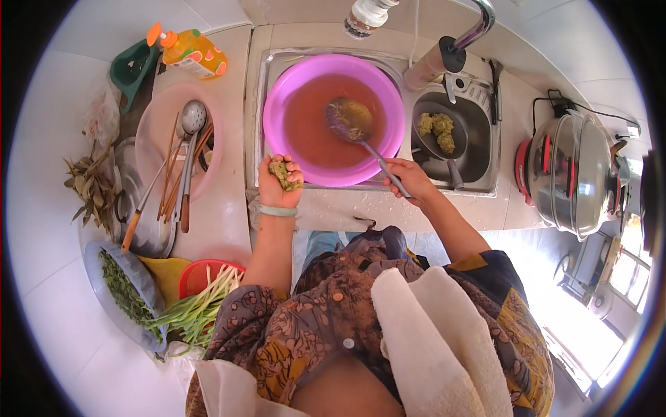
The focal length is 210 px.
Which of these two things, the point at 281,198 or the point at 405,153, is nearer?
the point at 281,198

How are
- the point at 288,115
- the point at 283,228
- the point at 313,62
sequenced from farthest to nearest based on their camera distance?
the point at 288,115 > the point at 313,62 > the point at 283,228

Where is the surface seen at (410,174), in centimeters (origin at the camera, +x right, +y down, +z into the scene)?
(15.5, -5.8, 39.7)

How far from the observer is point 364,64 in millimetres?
458

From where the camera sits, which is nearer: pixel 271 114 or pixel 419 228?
pixel 271 114

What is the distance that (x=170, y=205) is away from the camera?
0.395m

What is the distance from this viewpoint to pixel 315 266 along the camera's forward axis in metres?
0.390

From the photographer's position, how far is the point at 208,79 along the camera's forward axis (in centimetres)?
40.8

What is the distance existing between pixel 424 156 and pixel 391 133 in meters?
0.185

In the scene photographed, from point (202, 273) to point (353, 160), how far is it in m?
0.579

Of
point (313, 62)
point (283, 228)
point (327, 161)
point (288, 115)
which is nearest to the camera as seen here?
point (283, 228)

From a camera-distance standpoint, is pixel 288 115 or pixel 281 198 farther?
pixel 288 115

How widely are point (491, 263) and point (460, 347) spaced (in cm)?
20.6

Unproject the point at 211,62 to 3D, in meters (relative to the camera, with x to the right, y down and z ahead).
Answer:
(-0.282, -0.333, 0.361)

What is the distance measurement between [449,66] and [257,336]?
536 mm

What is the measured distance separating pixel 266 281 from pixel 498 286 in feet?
1.190

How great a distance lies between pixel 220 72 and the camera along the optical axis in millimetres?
402

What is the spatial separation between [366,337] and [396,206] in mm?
399

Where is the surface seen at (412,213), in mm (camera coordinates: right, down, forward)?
(220, 26, 543)

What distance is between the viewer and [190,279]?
1.753ft

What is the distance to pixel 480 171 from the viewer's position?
567mm

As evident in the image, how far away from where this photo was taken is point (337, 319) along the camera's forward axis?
0.674 ft

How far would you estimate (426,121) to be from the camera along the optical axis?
1.884 ft
